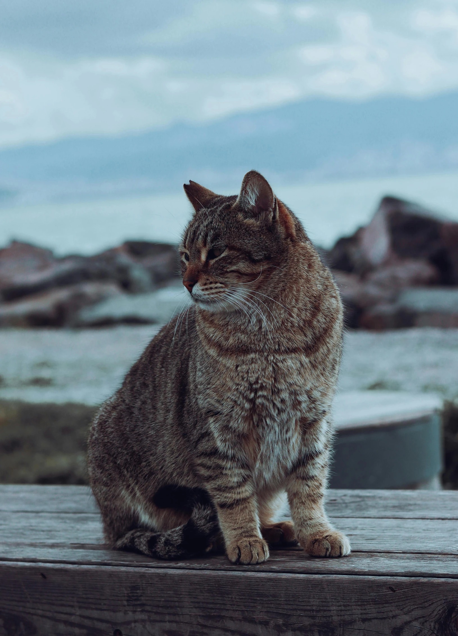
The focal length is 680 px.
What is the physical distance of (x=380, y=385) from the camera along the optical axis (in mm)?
7766

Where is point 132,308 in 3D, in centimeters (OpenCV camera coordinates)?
(-181, -18, 1274)

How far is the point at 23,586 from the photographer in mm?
2021

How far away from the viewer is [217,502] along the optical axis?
6.49 feet

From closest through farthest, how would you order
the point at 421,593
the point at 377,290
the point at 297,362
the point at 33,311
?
the point at 421,593 → the point at 297,362 → the point at 377,290 → the point at 33,311

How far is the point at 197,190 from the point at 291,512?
113cm

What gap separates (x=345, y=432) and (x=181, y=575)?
154 cm

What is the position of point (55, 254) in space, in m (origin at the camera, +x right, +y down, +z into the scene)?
(-4.41, -1.60, 17.17)

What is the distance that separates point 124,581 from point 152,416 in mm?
524

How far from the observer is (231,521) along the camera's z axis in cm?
196

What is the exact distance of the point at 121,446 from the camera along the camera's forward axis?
226 cm

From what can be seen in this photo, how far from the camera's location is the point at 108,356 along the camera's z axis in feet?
34.7

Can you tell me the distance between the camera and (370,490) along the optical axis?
270 cm

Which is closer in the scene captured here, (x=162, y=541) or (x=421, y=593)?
(x=421, y=593)

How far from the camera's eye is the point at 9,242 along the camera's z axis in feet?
56.7

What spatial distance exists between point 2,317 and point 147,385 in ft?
38.3

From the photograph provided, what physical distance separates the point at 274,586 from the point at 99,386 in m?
7.46

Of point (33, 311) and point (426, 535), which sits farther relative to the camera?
point (33, 311)

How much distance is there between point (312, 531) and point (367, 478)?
1401mm

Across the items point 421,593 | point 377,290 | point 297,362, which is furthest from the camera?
point 377,290

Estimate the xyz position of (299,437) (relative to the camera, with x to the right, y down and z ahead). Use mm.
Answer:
(208, 352, 1987)

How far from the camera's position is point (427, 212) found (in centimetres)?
1275
